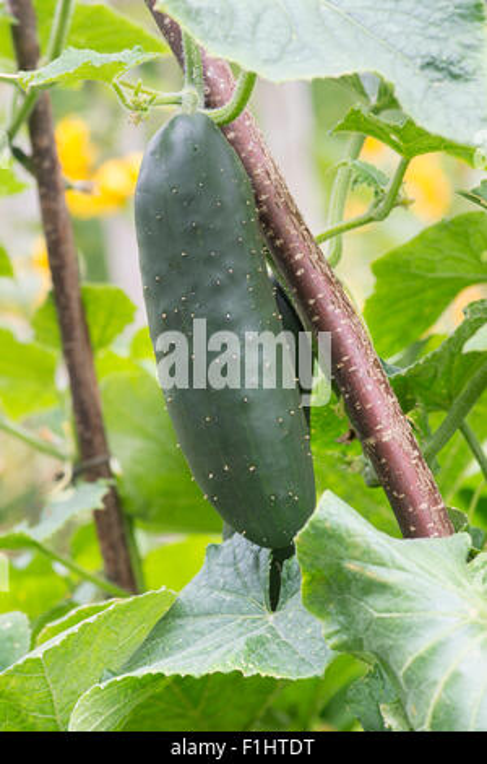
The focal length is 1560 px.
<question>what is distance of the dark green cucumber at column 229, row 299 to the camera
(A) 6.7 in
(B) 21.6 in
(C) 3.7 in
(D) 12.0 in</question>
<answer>(B) 21.6 in</answer>
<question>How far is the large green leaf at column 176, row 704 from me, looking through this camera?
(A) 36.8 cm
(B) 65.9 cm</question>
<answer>(B) 65.9 cm</answer>
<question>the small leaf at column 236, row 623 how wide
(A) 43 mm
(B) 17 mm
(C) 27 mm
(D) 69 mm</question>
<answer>(D) 69 mm</answer>
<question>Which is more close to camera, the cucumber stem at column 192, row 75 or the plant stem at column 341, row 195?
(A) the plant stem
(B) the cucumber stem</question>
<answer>(B) the cucumber stem</answer>
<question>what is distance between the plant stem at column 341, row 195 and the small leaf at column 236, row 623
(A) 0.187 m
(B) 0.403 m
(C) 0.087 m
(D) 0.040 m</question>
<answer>(A) 0.187 m</answer>
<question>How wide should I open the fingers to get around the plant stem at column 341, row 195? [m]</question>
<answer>0.006 m</answer>
